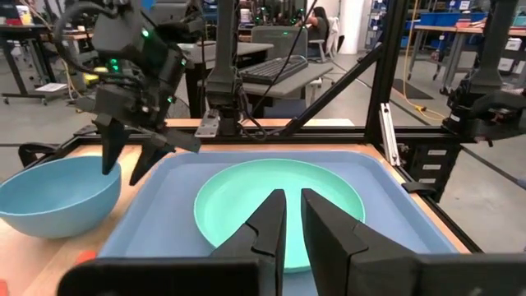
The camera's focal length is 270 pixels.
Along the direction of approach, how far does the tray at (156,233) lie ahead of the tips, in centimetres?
about 22 cm
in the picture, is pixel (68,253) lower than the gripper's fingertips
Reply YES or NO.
YES
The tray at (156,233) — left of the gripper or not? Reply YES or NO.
YES
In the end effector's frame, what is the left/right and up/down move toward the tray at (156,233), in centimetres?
17 cm left and 19 cm down
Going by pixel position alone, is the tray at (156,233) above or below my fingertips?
below
